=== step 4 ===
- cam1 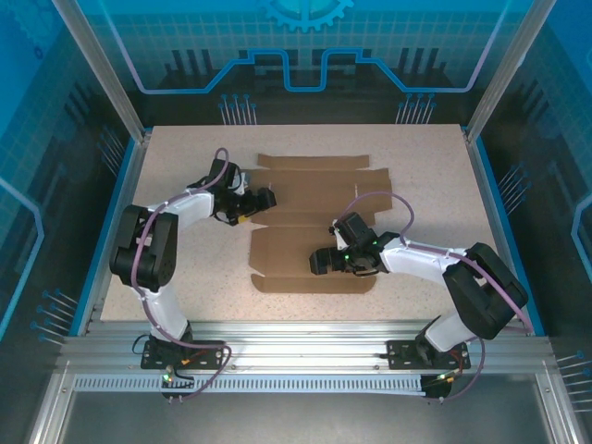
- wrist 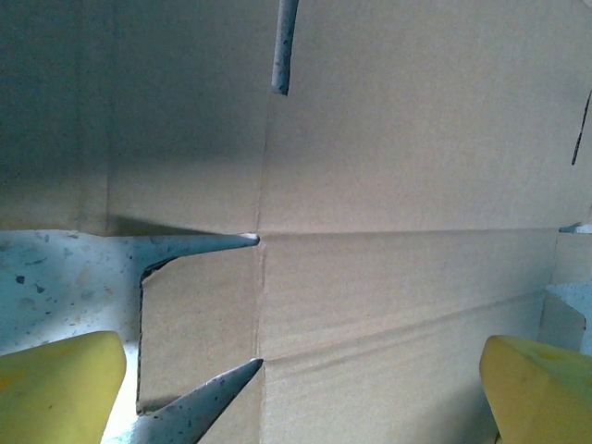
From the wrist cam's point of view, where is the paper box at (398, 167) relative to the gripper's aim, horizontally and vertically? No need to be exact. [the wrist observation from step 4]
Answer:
Translate 5 centimetres right and 2 centimetres up.
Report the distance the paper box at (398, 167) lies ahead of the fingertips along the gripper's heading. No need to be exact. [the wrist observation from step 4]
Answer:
10 centimetres.
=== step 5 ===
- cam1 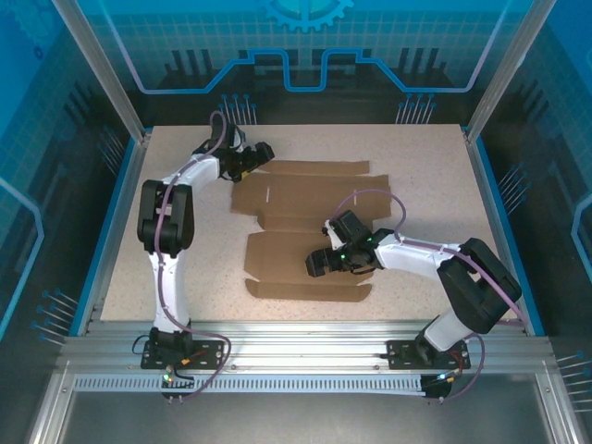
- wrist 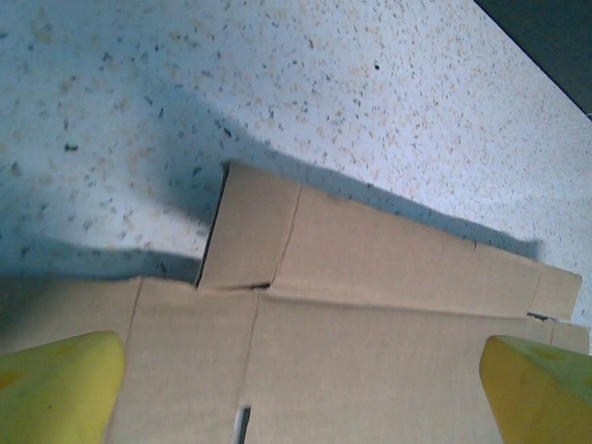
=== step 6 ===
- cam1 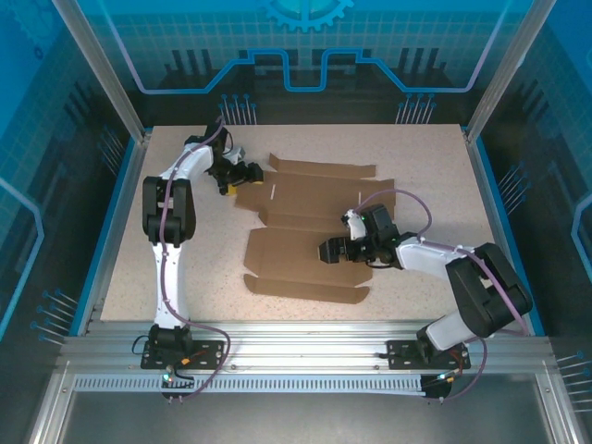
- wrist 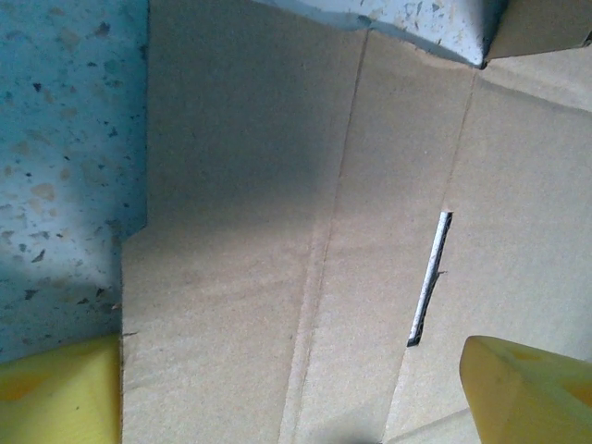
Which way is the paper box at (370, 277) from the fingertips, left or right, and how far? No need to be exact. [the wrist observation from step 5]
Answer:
Just about 4 centimetres right.
